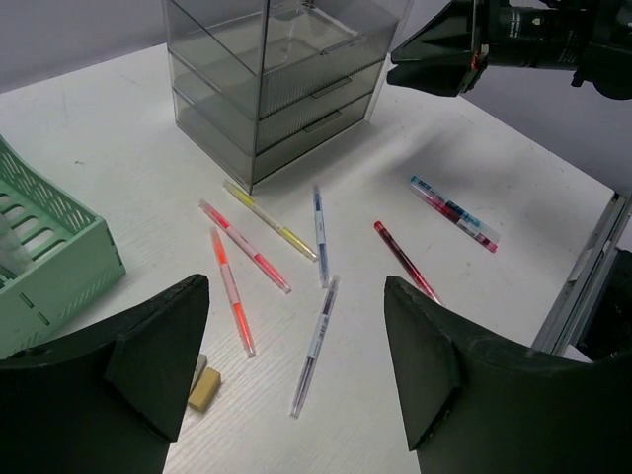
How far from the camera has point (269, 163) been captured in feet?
1.58

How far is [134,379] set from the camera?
0.09 metres

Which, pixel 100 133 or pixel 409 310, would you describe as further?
pixel 100 133

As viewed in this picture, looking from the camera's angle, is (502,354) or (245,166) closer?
(502,354)

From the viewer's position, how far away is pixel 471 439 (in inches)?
2.74

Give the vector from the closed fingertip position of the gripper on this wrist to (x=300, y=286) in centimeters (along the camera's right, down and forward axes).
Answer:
(-0.3, 3.4, 27.5)

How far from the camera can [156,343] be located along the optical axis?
0.10 meters

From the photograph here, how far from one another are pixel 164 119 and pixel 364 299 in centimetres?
36.8

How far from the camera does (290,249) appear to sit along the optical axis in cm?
45.0

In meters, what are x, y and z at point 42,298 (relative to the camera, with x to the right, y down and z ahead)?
(-0.219, 0.048, 0.316)

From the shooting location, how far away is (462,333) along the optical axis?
8.8cm

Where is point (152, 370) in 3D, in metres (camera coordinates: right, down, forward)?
(-0.040, 0.033, 0.098)

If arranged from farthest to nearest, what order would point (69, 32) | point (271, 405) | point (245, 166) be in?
point (69, 32) → point (245, 166) → point (271, 405)

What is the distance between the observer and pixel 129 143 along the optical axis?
0.50m

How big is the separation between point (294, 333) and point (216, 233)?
0.14 m

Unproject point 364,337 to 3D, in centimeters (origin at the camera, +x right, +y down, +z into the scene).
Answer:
(5.9, 10.0, 40.4)

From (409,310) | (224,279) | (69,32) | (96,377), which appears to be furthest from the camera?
(69,32)

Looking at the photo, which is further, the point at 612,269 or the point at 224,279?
the point at 612,269

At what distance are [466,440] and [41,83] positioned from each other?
0.67 meters

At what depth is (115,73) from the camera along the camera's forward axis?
57.7 centimetres

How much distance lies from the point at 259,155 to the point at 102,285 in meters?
0.22

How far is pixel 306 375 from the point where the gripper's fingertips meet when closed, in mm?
246

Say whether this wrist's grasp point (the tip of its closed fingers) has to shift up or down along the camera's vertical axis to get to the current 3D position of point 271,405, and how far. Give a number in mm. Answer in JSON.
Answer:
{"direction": "down", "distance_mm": 132}

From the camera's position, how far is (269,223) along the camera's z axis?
0.46 m

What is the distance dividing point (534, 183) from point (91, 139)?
0.64 metres

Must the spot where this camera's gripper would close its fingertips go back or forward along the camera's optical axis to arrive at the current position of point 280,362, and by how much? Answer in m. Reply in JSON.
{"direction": "forward", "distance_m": 0.224}

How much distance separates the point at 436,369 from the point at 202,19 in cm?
41.4
